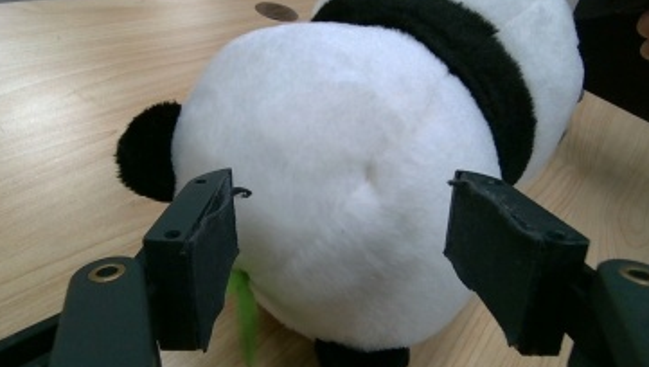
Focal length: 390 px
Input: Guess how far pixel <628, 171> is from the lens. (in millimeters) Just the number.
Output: 374
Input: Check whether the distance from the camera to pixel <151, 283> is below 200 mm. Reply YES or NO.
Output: YES
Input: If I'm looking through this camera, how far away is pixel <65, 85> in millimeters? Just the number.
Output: 252
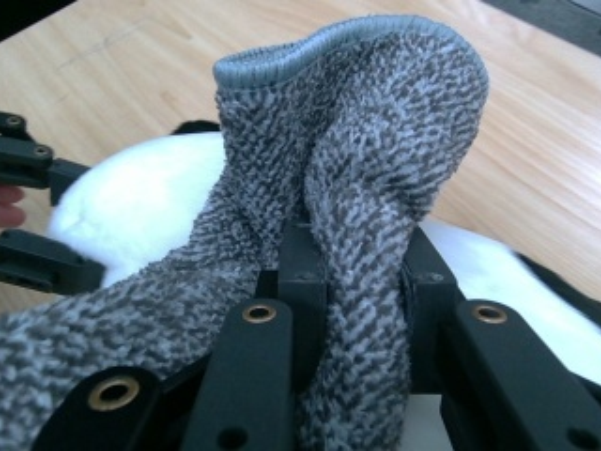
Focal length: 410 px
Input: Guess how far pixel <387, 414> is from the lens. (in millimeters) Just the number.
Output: 71
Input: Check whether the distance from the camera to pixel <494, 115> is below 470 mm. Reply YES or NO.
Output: YES
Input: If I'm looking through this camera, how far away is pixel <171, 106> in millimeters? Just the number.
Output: 313
